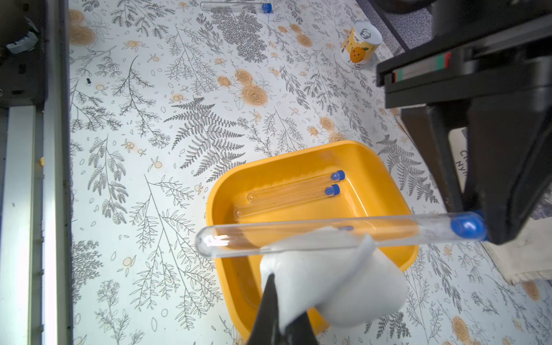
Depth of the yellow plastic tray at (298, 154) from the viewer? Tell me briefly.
The range from the camera to the yellow plastic tray at (298, 154) is 0.236 metres.
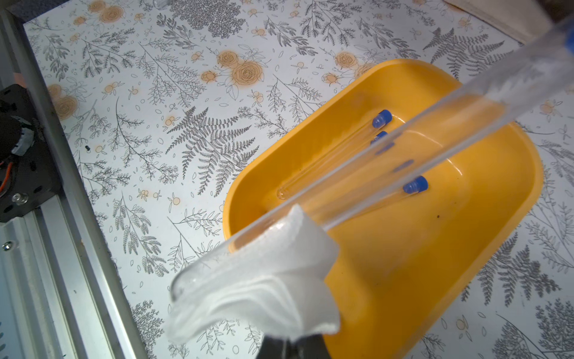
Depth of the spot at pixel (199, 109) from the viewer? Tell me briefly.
The range from the camera to the spot at pixel (199, 109) is 0.273 metres.
